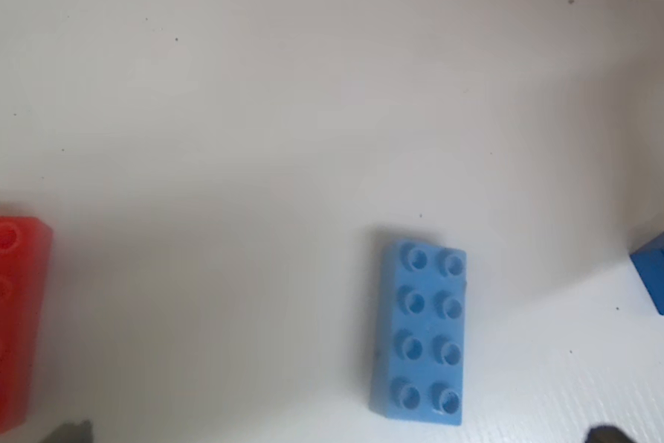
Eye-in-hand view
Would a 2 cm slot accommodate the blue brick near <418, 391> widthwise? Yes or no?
No

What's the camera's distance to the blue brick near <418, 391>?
7.3 in

